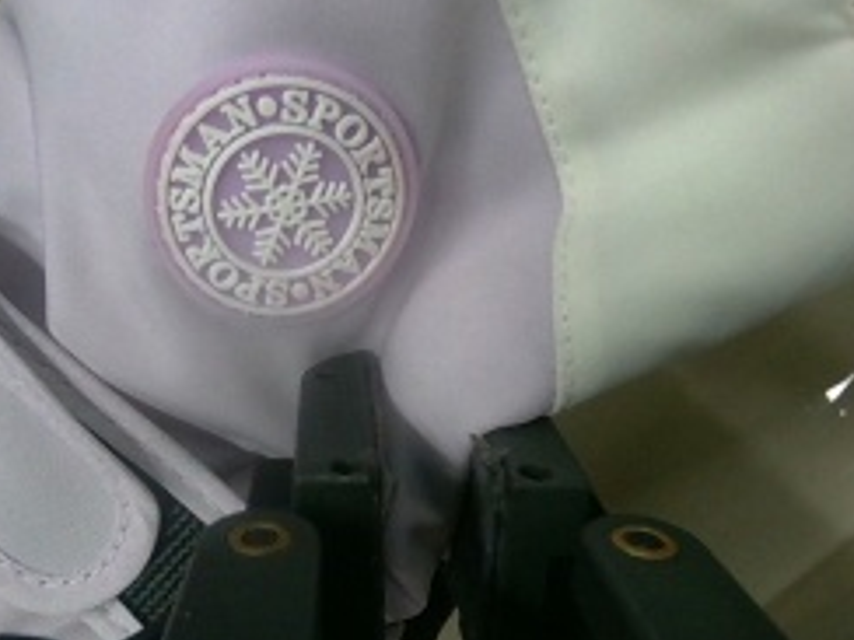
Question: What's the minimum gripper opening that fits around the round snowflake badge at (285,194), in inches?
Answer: approx. 1.0 inches

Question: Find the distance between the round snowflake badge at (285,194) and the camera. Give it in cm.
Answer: approx. 7.9 centimetres

